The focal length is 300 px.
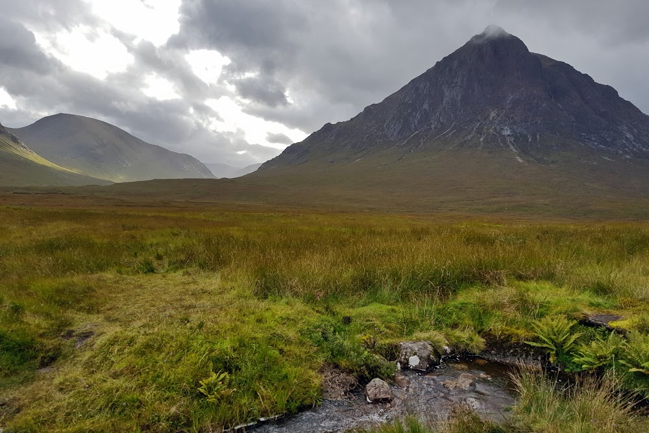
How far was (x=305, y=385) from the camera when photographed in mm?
3820

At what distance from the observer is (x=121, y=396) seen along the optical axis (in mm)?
3342

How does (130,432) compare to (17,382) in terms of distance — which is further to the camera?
(17,382)

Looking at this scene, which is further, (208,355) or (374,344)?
(374,344)

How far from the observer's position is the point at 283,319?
17.0 ft

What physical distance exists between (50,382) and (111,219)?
20.7 meters

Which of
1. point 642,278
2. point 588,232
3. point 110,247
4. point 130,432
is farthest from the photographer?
point 588,232

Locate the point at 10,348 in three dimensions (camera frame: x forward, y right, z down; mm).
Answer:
(4133, -4392, 1849)

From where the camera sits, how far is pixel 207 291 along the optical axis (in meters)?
6.75

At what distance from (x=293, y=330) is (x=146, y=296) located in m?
3.69

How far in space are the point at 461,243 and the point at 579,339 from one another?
585 cm

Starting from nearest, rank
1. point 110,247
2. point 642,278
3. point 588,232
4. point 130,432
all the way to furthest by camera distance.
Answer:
point 130,432
point 642,278
point 110,247
point 588,232

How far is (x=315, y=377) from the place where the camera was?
399cm

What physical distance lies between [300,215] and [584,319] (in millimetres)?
29004

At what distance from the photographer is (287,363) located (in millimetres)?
4008

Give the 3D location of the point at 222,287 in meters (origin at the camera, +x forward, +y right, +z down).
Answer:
(6.87, -2.37, 1.66)

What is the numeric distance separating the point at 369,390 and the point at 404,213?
166 feet

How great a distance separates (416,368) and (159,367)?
3.57 meters

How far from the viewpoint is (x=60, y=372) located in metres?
3.78

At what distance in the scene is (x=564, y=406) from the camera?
117 inches

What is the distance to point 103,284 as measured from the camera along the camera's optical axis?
6.80 metres

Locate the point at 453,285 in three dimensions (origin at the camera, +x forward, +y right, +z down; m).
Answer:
(7.10, 3.11, 1.65)

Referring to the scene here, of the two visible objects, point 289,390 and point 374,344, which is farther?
point 374,344
